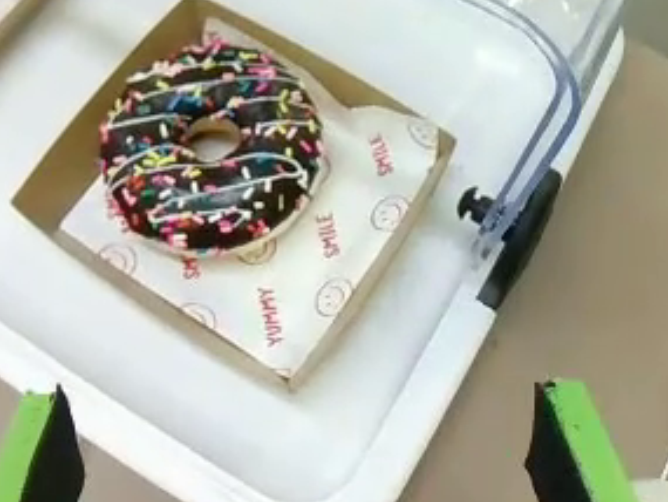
Gust hitting the cardboard holder located at 66,167 on its outward-facing side: would it move right or left in the photo?
Answer: right
Which side border of the image, left or right, has more space between it and the cardboard holder located at 66,167?
Answer: right
